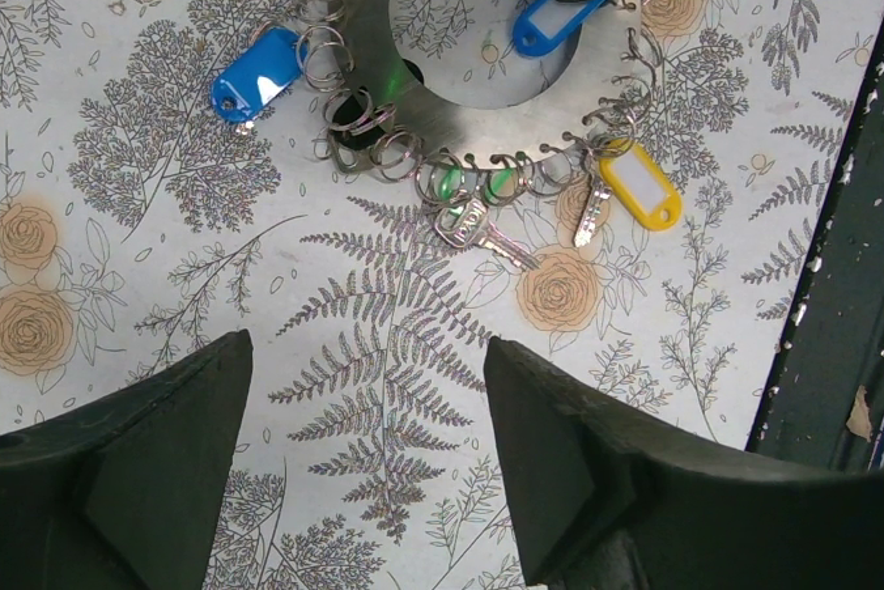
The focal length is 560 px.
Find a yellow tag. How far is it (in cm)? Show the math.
Location: (645, 191)
Edges: (619, 157), (670, 225)
Span in pixels = √((670 − 619)² + (225 − 157)²) = 85 px
Physical span ≈ 4.1 cm
Distance from the camera = focal length × physical span / span in pixels = 560 × 4.1 / 85 = 27.0 cm
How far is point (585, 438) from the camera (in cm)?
8.3
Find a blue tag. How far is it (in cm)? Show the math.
Location: (264, 72)
Edges: (217, 114), (296, 41)
Span in pixels = √((296 − 217)² + (114 − 41)²) = 108 px
Physical span ≈ 4.7 cm
Distance from the camera = focal length × physical span / span in pixels = 560 × 4.7 / 108 = 24.4 cm
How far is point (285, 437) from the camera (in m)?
0.253
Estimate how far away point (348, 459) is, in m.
0.255
